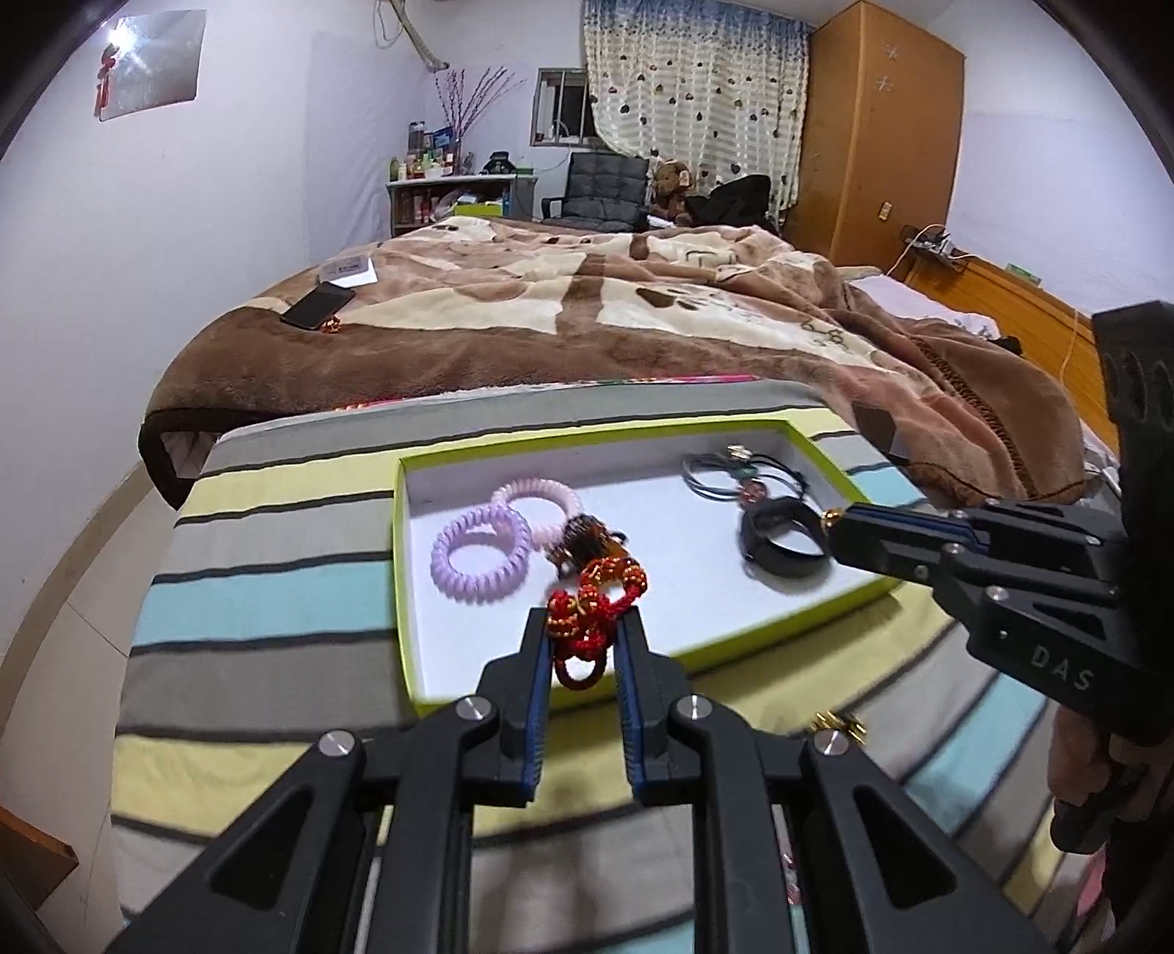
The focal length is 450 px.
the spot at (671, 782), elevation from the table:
10.5 cm
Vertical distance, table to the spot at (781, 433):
2.2 cm
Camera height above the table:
18.4 cm
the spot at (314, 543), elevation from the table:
0.0 cm
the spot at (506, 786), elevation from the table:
10.3 cm
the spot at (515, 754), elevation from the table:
10.2 cm
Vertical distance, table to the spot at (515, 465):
1.6 cm
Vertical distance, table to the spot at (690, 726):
10.6 cm
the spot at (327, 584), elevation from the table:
0.0 cm
